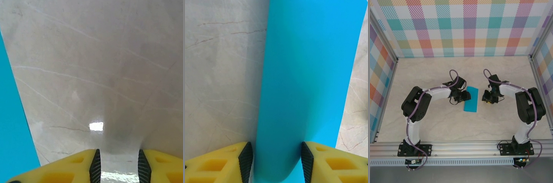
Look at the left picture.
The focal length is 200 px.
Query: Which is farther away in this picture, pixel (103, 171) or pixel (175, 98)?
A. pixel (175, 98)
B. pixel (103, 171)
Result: B
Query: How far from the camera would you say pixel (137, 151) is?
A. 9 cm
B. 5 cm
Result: A
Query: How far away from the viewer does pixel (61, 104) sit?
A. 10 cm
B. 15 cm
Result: A
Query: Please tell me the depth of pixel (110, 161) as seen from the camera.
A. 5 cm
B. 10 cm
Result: B
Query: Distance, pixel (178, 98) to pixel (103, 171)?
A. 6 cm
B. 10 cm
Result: A
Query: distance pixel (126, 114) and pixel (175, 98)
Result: 2 cm
